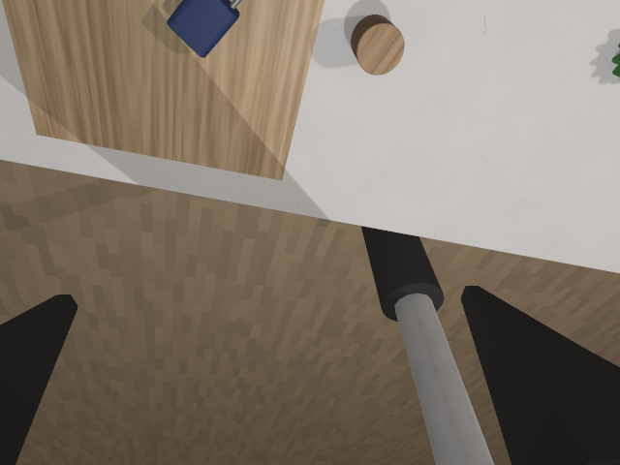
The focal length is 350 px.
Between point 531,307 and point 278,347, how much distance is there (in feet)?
4.878

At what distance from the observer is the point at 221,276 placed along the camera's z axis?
1.722m

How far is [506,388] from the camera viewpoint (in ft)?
0.263

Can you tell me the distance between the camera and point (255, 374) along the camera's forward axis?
7.755 ft

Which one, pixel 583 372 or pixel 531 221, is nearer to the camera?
pixel 583 372

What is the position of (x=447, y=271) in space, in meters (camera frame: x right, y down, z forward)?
(0.690, 0.197, 1.781)

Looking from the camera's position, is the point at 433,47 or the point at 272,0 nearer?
the point at 272,0

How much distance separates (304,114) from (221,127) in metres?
0.081

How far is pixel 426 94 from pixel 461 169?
0.325ft

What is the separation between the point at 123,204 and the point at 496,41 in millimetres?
1438

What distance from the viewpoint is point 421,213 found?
16.72 inches

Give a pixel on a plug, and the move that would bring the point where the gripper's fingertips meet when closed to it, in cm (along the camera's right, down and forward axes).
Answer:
(203, 22), offset (-6.7, -17.3, 16.1)

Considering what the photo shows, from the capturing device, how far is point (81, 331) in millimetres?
1958

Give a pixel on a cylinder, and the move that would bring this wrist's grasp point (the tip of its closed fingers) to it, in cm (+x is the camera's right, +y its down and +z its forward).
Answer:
(377, 45), offset (6.2, -16.0, 16.9)

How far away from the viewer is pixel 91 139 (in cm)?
34.2

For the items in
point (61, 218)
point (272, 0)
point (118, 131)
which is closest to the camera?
point (272, 0)

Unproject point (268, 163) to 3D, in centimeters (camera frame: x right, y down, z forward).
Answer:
(-4.3, -7.2, 36.9)

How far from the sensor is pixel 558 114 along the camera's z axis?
350 mm

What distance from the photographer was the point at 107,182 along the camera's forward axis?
1347 mm
